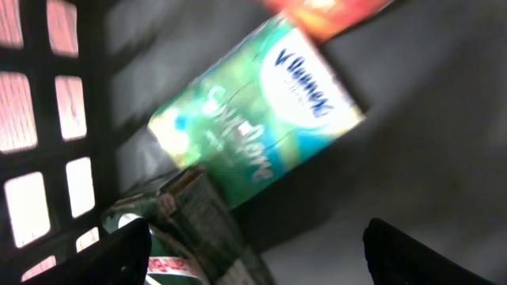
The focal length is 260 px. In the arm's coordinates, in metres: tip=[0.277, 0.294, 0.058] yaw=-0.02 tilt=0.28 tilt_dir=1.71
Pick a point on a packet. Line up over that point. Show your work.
Packet: pixel (266, 108)
Spot straight below the gripper: (257, 192)
Error right in the image: about 0.004 m
Error up in the image: about 0.046 m
Image right, in the arm's axes = (cos(yaw), sin(yaw)) = (cos(-0.02), sin(-0.02)) = (1.000, -0.020)
Image up, in the arm's axes = (-sin(yaw), cos(yaw)) = (0.020, 1.000)
Move = error right * image right + error up * image up = 0.004 * (1.000, -0.020) + 0.046 * (0.020, 1.000) = (0.005, 0.046) m
New position = tip + move = (0.277, 0.294) + (0.005, 0.046) = (0.282, 0.340) m
Length of the move = sqrt(0.005^2 + 0.046^2) = 0.046 m
Lined up before moving (within 0.02 m)? 0.046 >= 0.02, so no
